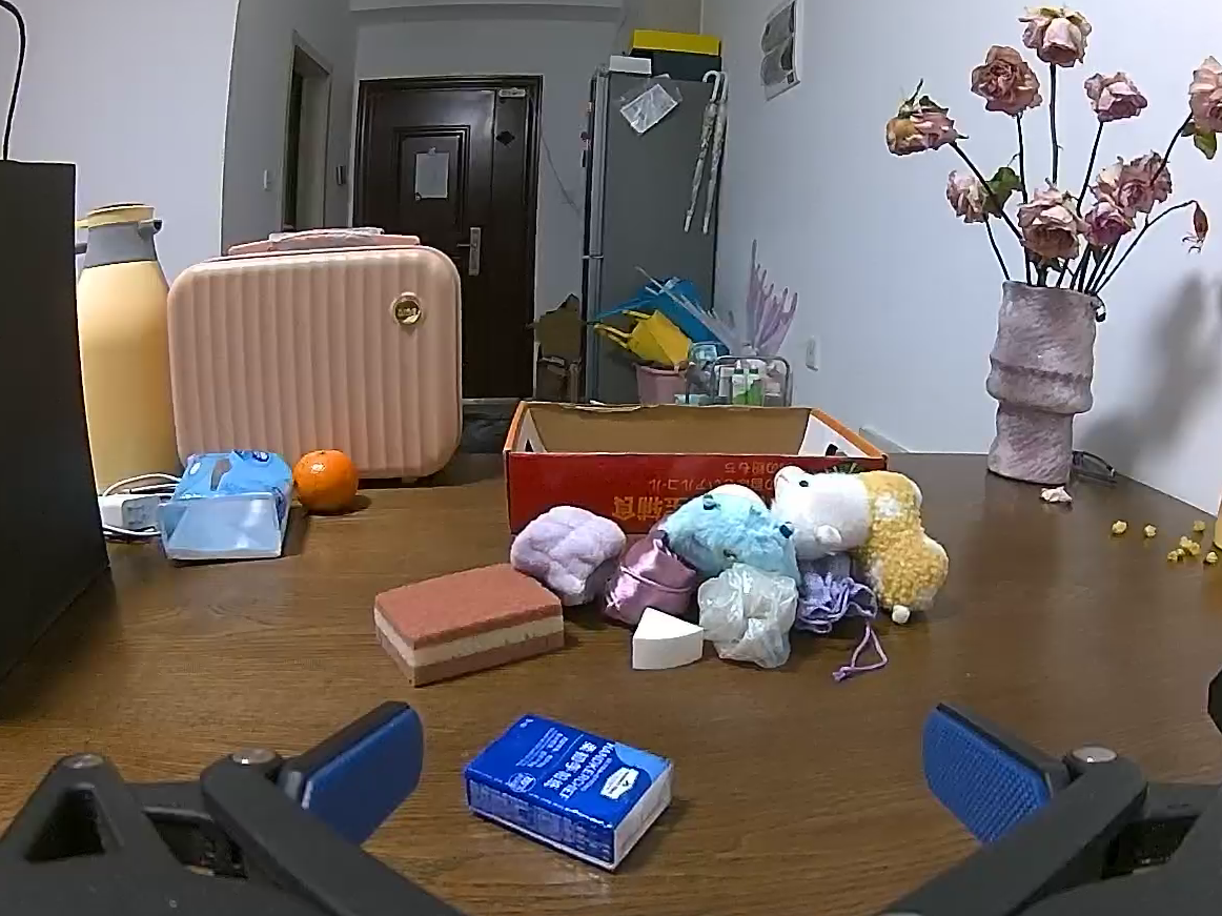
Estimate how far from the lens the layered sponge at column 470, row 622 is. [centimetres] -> roughly 42.7 cm
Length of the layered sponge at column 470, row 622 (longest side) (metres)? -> roughly 0.110 m
